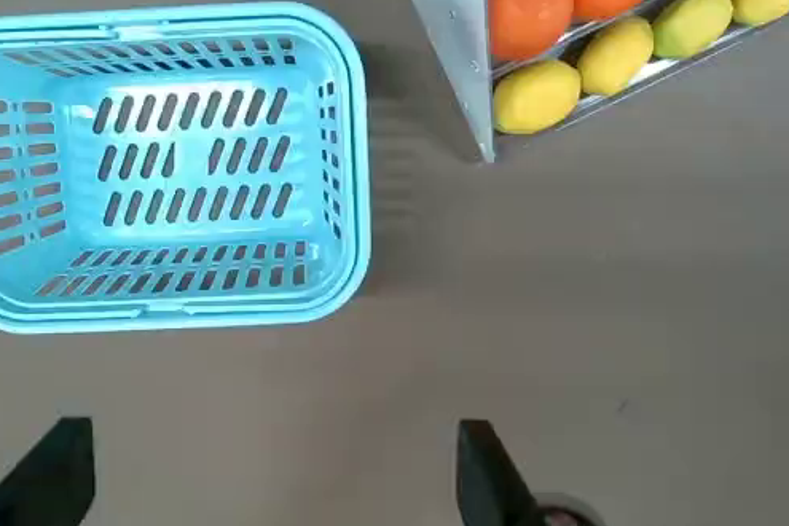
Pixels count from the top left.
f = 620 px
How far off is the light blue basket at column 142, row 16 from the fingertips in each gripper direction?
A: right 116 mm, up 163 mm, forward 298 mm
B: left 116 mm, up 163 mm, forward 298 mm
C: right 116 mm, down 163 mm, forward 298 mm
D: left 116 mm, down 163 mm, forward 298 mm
B: left 116 mm, up 163 mm, forward 298 mm
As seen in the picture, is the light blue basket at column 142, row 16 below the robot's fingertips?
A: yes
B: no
B: no
